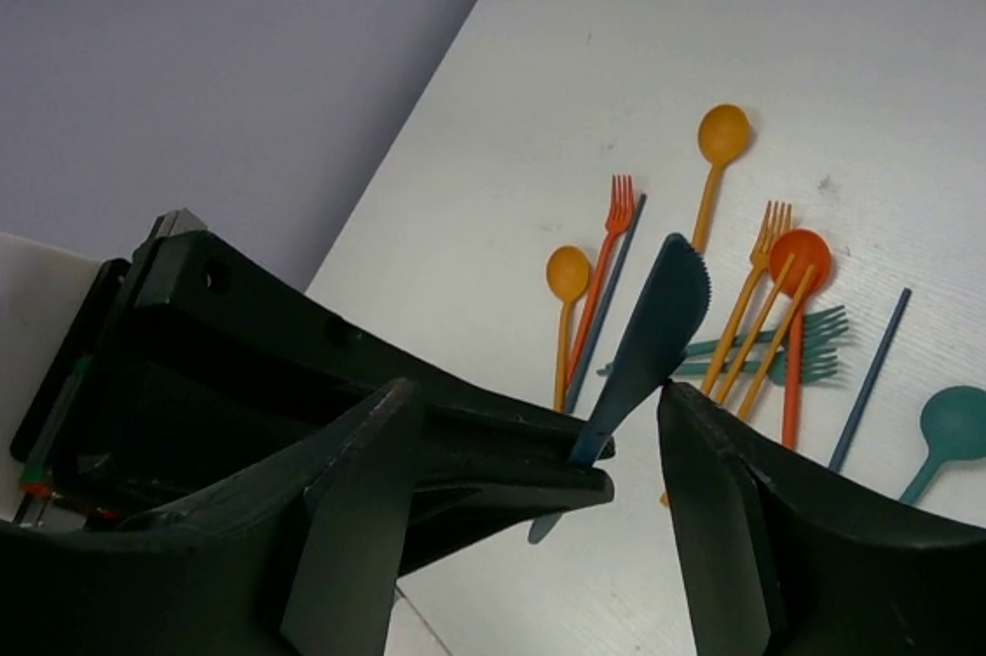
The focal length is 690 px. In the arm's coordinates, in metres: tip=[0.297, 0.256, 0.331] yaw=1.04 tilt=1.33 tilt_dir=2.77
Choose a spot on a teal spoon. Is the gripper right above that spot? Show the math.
Teal spoon: at (958, 421)
Going straight down, the gripper lands at: (597, 420)
Gap right in the picture ~ 0.067 m
Gap up in the picture ~ 0.052 m
Picture right, in the arm's axes = (cos(yaw), sin(yaw)) = (cos(1.04), sin(1.04)) = (0.506, 0.862)
Picture up, in the arm's axes = (-sin(yaw), cos(yaw)) = (-0.862, 0.506)
Move = gap right * picture right + gap up * picture up = 0.067 * (0.506, 0.862) + 0.052 * (-0.862, 0.506) = (-0.011, 0.084) m
Target = tip + move = (0.297, 0.256) + (-0.011, 0.084) = (0.286, 0.340) m
Distance to move = sqrt((-0.011)**2 + 0.084**2) = 0.085 m
Lined up (within 0.02 m)? 0.085 >= 0.02, so no
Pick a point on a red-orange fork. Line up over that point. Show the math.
Red-orange fork: at (616, 215)
Going straight down, the gripper lands at: (597, 420)
Gap right in the picture ~ -0.136 m (measured parallel to the ground, though from here the point appears right of the landing spot)
Gap up in the picture ~ 0.252 m
Picture right, in the arm's axes = (cos(yaw), sin(yaw)) = (cos(1.04), sin(1.04)) = (0.506, 0.862)
Picture up, in the arm's axes = (-sin(yaw), cos(yaw)) = (-0.862, 0.506)
Move = gap right * picture right + gap up * picture up = -0.136 * (0.506, 0.862) + 0.252 * (-0.862, 0.506) = (-0.286, 0.010) m
Target = tip + move = (0.297, 0.256) + (-0.286, 0.010) = (0.011, 0.266) m
Distance to move = sqrt((-0.286)**2 + 0.010**2) = 0.286 m
Lined up to begin with (within 0.02 m)? 0.286 >= 0.02, so no
